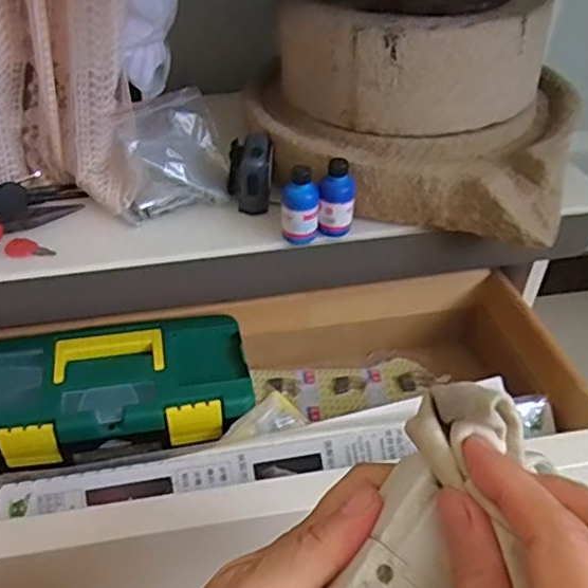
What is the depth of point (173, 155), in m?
0.513
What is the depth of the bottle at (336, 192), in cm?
49.3
